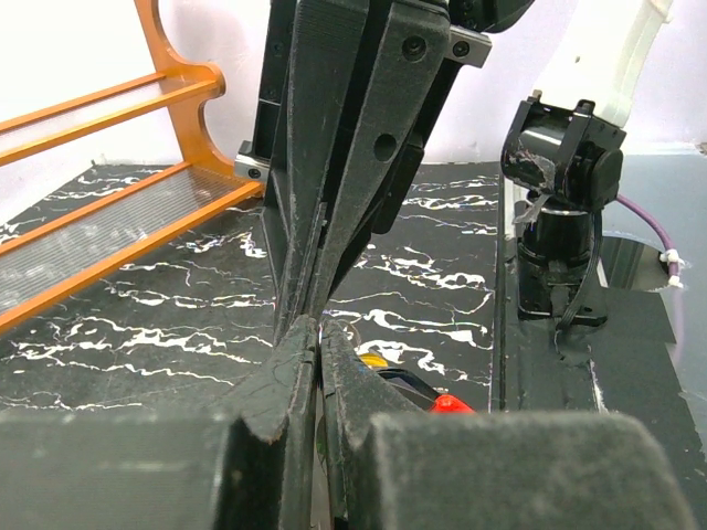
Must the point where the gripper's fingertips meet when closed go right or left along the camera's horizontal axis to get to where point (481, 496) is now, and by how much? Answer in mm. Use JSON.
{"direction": "right", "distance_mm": 19}

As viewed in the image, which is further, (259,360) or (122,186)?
(122,186)

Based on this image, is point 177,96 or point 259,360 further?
point 177,96

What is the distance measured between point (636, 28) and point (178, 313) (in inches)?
17.94

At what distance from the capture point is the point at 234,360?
40.7cm

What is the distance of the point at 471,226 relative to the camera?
547 millimetres

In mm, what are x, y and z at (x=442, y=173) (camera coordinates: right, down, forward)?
(121, -125, 667)

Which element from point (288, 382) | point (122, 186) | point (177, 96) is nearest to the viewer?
point (288, 382)

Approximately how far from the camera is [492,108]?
2.255 ft

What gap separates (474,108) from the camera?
2.270ft

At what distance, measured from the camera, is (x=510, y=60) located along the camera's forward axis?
25.43 inches

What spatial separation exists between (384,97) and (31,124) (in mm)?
690

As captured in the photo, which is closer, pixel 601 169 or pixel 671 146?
pixel 601 169

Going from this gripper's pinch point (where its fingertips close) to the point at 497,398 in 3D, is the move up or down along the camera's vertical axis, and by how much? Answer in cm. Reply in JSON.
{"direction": "down", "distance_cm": 7.8}

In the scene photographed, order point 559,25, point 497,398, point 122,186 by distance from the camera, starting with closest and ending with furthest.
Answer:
point 497,398 < point 559,25 < point 122,186

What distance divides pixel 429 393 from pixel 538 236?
19.3 centimetres

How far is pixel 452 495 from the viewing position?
30 millimetres

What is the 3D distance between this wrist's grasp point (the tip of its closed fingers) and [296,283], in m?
0.024

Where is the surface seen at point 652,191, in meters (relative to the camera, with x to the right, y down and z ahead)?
(0.348, -0.086, 0.574)

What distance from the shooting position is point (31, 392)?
396mm

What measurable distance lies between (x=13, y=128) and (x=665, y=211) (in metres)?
0.827

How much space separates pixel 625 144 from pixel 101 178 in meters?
0.812

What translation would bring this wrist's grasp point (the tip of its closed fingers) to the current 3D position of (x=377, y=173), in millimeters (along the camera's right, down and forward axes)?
(19, -51, 17)

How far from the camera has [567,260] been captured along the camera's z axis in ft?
1.473

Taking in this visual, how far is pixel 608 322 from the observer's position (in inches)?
15.94

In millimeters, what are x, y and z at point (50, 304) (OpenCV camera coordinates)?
(-315, 41, 474)

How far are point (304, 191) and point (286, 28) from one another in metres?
0.056
